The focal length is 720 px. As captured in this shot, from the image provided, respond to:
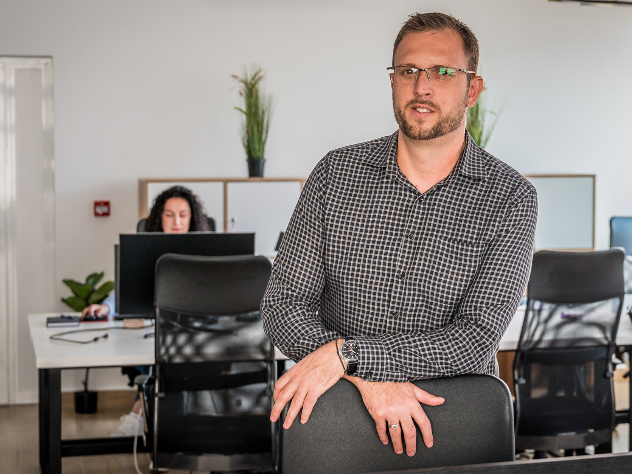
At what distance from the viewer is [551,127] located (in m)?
6.15

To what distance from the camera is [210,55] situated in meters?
5.69

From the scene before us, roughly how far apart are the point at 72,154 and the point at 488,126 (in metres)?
3.41

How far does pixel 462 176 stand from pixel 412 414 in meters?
0.58

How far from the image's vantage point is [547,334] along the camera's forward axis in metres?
3.19

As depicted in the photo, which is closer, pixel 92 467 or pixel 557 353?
pixel 557 353

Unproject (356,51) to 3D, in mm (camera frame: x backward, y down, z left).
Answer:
(-5886, -1529, -330)

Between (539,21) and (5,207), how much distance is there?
15.2 feet

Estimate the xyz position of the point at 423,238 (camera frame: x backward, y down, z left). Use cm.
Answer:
(-165, 0, -25)

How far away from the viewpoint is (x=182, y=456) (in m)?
2.79

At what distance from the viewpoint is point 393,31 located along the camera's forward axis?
5.96 metres

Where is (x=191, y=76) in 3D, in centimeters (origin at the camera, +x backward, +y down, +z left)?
(-568, -127, 99)

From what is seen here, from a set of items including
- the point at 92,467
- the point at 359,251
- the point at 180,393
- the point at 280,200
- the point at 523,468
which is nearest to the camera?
the point at 523,468

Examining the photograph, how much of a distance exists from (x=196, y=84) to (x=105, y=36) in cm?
77

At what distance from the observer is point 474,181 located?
5.52 feet

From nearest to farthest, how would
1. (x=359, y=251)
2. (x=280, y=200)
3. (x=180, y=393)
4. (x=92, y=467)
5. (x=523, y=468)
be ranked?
(x=523, y=468) < (x=359, y=251) < (x=180, y=393) < (x=92, y=467) < (x=280, y=200)

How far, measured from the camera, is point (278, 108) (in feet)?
19.1

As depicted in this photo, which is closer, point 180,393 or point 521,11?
point 180,393

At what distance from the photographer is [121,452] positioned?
350 cm

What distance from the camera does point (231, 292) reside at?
2824 mm

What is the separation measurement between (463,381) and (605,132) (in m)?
5.39

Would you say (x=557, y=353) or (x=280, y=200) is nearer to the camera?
(x=557, y=353)

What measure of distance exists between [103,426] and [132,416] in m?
0.78
